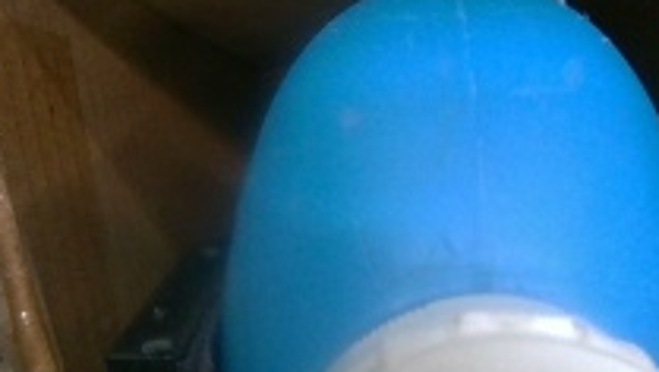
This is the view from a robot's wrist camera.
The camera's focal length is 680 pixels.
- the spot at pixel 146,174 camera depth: 11 cm
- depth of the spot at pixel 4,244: 8 cm
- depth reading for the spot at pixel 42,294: 8 cm
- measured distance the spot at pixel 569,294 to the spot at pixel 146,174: 7 cm
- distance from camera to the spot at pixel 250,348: 8 cm
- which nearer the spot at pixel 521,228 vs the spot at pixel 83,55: The spot at pixel 521,228
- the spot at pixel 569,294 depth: 7 cm
